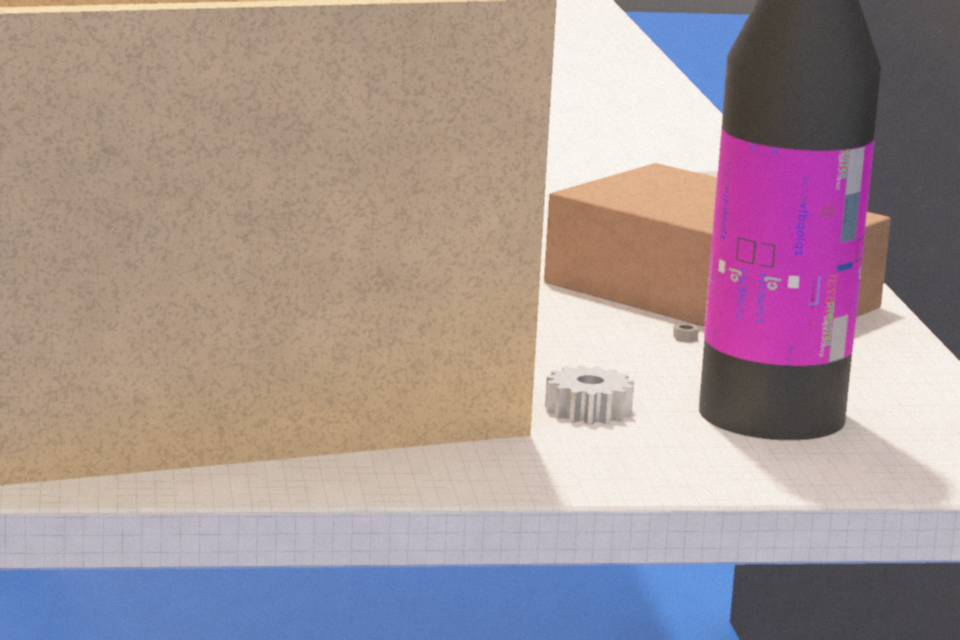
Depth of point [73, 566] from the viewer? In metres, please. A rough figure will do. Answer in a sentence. Point [73, 566] lies at roughly 1.2m from the camera.
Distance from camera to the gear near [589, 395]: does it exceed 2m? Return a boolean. False
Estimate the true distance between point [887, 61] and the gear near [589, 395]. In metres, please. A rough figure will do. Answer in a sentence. Measured point to point, point [887, 61] and the gear near [589, 395] are 1.0m apart.
